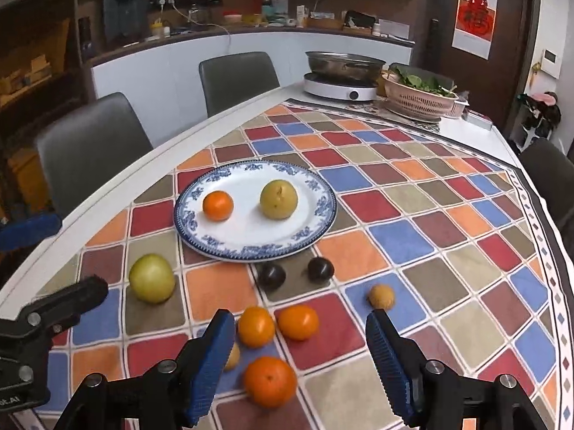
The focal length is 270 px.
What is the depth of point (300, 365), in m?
0.216
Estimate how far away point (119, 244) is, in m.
0.304
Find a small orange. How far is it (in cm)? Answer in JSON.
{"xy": [268, 377], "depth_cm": 17.7}
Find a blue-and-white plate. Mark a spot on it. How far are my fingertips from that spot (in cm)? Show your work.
Where the fingertips would meet: at (302, 316), depth ≈ 12.9 cm
Blue-and-white plate: at (249, 237), depth ≈ 31.7 cm
Forward = object depth - fingertip depth = 31.7 - 12.9 = 18.8 cm
Right of the fingertips ≈ -6.2 cm
Down from the fingertips ≈ -4.2 cm
Total distance = sqrt(forward^2 + right^2 + down^2) = sqrt(18.8^2 + (-6.2)^2 + (-4.2)^2) = 20.2 cm
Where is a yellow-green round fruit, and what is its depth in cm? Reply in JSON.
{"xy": [152, 279], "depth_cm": 22.6}
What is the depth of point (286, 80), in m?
1.719
